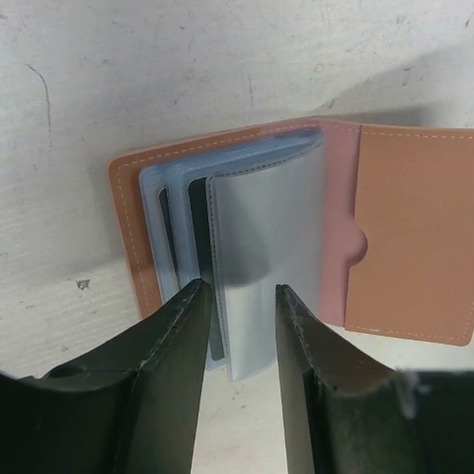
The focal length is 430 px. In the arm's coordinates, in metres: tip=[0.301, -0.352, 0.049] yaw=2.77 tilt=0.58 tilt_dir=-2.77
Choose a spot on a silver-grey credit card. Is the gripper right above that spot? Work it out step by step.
Silver-grey credit card: at (274, 237)
Going straight down, the gripper lands at: (228, 274)
Error right in the image ≈ 0.019 m
Error up in the image ≈ 0.012 m
Image right, in the arm's axes = (cos(yaw), sin(yaw)) = (cos(2.77), sin(2.77)) = (-0.932, 0.363)
Image up, in the arm's axes = (-sin(yaw), cos(yaw)) = (-0.363, -0.932)
Move = error right · image right + error up · image up = 0.019 · (-0.932, 0.363) + 0.012 · (-0.363, -0.932) = (-0.022, -0.004) m
Goal = tip + move = (0.301, -0.352) + (-0.022, -0.004) = (0.279, -0.356) m
Distance to move = √((-0.022)² + (-0.004)²) = 0.022 m
Lined up (within 0.02 m)? 0.022 ≥ 0.02, so no
